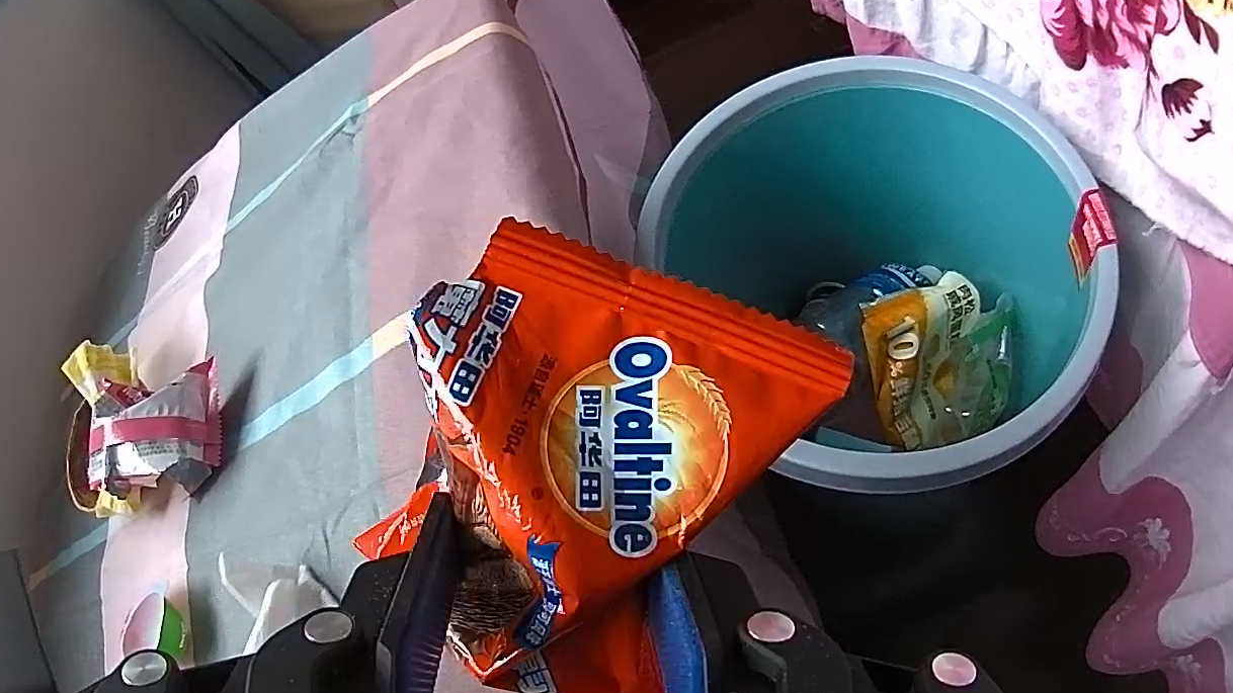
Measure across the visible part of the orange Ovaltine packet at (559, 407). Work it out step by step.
Physical span ~ 6.0 cm
Opposite edges: (440, 284), (688, 541)
Span in pixels = sqrt((688 - 440)**2 + (541 - 284)**2) = 357 px
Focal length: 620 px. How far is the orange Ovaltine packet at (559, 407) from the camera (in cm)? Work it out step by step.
Depth = focal length * physical span / span in pixels = 620 * 6.0 / 357 = 10.4 cm
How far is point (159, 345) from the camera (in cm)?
41.5
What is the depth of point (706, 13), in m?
1.066
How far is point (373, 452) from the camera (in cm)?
25.3
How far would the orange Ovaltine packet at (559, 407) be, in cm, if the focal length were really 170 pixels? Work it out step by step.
Depth = focal length * physical span / span in pixels = 170 * 6.0 / 357 = 2.9 cm
